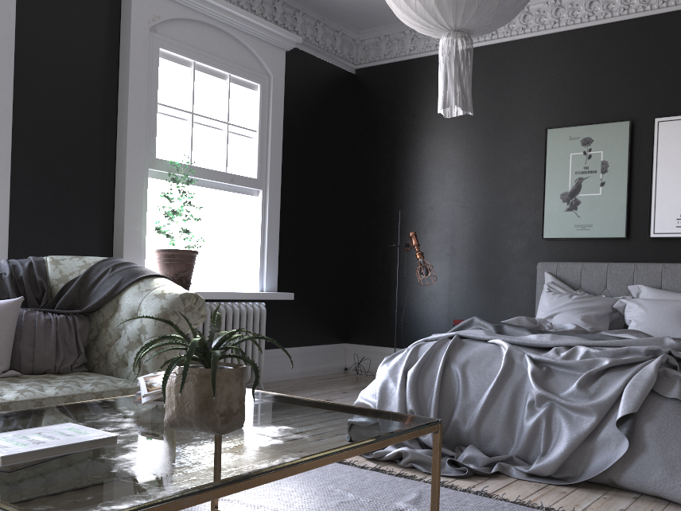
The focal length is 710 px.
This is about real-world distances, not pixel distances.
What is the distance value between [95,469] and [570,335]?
3.48 metres

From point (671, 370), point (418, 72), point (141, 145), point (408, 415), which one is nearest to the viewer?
point (408, 415)

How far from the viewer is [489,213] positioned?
285 inches

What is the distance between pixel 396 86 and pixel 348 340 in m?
2.93

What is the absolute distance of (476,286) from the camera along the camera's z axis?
286 inches

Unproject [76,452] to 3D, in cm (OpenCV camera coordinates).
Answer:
(-67, 50, 177)

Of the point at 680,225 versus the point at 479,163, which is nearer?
the point at 680,225

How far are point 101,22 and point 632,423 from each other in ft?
15.5

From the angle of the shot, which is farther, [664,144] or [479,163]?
[479,163]

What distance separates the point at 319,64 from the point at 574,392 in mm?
5091

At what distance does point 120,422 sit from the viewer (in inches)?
85.2

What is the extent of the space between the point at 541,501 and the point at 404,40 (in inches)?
228

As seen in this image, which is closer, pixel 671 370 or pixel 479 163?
pixel 671 370

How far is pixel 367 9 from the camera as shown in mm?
7535

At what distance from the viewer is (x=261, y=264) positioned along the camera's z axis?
22.6ft

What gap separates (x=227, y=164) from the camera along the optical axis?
21.5ft

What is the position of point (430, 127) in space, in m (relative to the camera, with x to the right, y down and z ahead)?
(0.97, -1.38, 7.70)

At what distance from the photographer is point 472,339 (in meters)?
4.68

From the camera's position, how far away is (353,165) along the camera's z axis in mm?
8276

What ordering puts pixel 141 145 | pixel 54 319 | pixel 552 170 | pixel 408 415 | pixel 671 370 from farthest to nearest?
pixel 552 170 → pixel 141 145 → pixel 54 319 → pixel 671 370 → pixel 408 415

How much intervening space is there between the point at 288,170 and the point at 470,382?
149 inches

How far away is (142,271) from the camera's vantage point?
14.2 feet

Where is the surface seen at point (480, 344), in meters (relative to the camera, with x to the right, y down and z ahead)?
(0.91, 0.58, 4.58)
